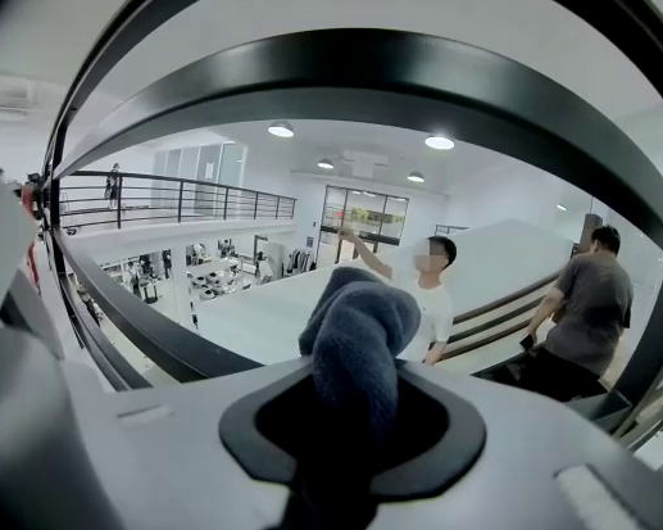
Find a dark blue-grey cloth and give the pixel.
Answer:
(355, 335)

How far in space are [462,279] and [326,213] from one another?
725.0cm

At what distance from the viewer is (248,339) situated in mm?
2192

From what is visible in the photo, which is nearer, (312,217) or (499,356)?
(499,356)

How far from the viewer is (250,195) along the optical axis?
5.650 metres

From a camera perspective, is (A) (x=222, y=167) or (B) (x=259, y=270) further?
(B) (x=259, y=270)

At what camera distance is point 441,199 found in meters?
6.527

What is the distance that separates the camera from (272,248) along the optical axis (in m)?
8.884

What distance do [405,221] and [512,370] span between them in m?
6.793

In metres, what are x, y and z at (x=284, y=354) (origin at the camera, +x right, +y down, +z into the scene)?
(-0.546, 0.996, 2.069)

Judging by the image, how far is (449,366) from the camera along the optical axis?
59.02 inches

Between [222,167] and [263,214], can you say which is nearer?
[222,167]

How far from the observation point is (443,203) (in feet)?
21.460

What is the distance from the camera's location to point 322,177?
7.403 metres

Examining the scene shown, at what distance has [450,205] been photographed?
5740mm

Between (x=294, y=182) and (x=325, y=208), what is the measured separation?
5.709 feet

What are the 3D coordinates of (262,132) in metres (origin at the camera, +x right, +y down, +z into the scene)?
(-2.032, -3.663, 4.794)

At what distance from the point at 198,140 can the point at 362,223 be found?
671.3cm

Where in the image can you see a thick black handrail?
[393,82]
